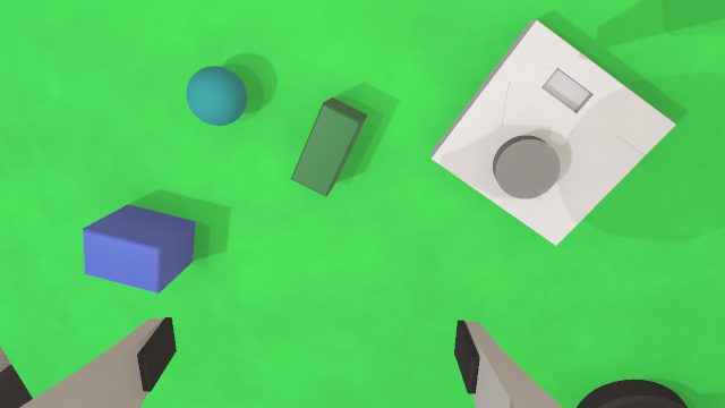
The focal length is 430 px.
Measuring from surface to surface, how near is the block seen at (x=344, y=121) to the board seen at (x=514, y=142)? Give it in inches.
2.1 inches.
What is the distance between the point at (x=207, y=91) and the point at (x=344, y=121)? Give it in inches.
3.5 inches.
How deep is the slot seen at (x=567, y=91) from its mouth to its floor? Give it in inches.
0.3 inches.
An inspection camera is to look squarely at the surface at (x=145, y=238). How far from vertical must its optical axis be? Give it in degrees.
89°.
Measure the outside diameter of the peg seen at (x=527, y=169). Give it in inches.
1.5 inches.
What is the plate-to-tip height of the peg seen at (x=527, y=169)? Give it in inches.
0.5 inches.
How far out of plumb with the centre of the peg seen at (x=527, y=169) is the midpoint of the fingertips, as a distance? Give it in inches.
3.7 inches.
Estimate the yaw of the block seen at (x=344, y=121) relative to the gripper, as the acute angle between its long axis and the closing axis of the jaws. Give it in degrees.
66°.
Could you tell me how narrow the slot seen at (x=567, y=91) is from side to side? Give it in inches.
0.6 inches.
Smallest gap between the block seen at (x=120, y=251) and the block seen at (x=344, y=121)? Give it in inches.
4.2 inches.
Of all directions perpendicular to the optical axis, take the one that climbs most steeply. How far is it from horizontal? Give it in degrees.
22°.
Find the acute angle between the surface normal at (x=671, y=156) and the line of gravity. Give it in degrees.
0°.
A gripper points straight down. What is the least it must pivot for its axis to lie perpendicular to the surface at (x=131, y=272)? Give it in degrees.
0°.
